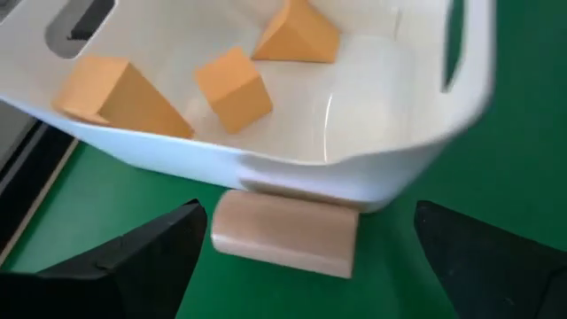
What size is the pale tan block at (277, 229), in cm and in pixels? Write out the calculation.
True span ≈ 5.7 cm
Opposite edges: (213, 218), (354, 244)
Span in the image = sqrt((354 - 213)^2 + (244 - 218)^2) = 143 px
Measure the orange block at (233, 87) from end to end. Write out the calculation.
True span ≈ 3.8 cm
Opposite edges: (216, 59), (253, 120)
Span in the image = sqrt((253 - 216)^2 + (120 - 59)^2) = 71 px
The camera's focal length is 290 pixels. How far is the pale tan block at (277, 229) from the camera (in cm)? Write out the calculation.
Distance = focal length * true span / span in the image = 290 * 5.7 / 143 = 11.6 cm
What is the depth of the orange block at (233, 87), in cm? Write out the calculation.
Distance = focal length * true span / span in the image = 290 * 3.8 / 71 = 15.5 cm
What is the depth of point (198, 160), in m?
0.119
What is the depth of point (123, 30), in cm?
17.7
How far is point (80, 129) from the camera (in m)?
0.125
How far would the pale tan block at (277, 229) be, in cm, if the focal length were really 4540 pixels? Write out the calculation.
Distance = focal length * true span / span in the image = 4540 * 5.7 / 143 = 181.0 cm
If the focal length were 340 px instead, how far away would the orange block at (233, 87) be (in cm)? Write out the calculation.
Distance = focal length * true span / span in the image = 340 * 3.8 / 71 = 18.2 cm
